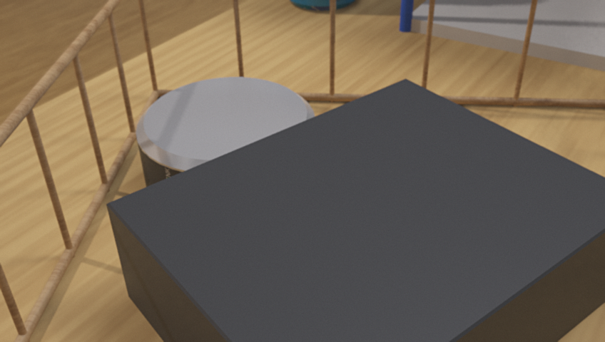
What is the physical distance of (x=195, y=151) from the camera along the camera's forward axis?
28.7 centimetres

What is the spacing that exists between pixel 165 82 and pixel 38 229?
0.146 m

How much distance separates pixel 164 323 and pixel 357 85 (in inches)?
8.69

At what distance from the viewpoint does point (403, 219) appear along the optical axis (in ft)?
0.741

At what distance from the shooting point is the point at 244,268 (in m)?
0.208

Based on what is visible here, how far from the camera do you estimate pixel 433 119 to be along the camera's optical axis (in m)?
0.279

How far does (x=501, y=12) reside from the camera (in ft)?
1.556

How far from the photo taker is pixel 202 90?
1.093 feet

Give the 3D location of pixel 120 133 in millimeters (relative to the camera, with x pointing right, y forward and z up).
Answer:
(-101, 367, 21)

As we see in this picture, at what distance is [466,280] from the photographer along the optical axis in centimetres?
20.2

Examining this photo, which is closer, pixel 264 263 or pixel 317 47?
pixel 264 263

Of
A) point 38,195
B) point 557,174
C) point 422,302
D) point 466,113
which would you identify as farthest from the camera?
point 38,195

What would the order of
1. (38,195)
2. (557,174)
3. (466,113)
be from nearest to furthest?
(557,174) < (466,113) < (38,195)

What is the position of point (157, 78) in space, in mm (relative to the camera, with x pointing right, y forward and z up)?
(-93, 421, 59)

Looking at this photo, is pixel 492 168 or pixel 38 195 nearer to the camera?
pixel 492 168

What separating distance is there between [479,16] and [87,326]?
34.5cm

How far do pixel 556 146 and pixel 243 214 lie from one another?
19.7 centimetres

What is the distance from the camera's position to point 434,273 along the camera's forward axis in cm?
20.4

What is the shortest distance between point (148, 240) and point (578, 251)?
0.460 ft

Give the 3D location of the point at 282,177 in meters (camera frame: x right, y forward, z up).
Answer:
(-0.008, 0.247, -0.002)

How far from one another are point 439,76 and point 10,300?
283 mm

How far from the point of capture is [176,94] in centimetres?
33.0

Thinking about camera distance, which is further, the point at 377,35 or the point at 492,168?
the point at 377,35
